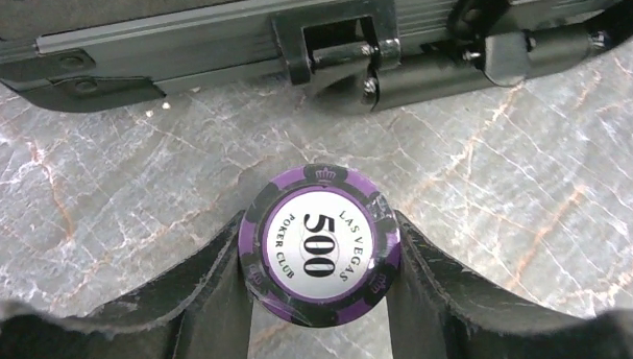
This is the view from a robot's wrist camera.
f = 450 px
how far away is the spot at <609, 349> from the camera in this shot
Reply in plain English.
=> The depth of the spot at <609, 349> is 36mm.
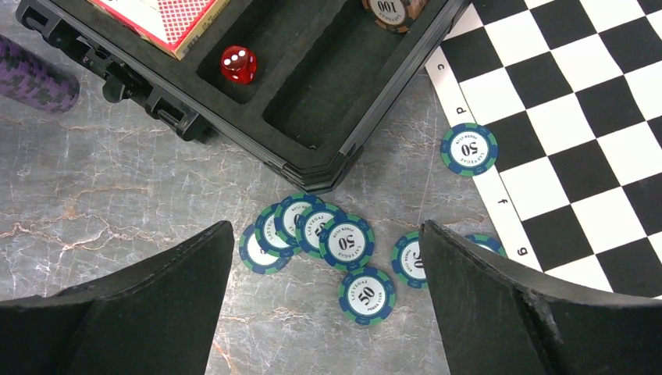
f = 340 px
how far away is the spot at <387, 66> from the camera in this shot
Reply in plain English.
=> The depth of the spot at <387, 66> is 202mm.
